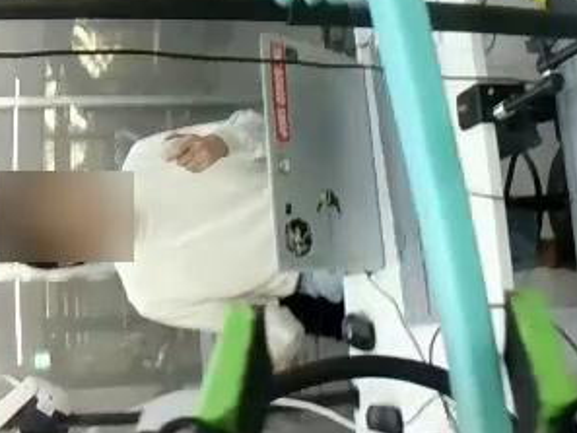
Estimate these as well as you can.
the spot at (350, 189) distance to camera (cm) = 103
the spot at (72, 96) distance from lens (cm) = 257
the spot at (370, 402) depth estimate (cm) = 115
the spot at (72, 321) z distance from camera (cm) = 251
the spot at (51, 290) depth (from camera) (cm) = 249
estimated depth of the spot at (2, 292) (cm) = 243
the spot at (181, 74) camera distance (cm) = 273
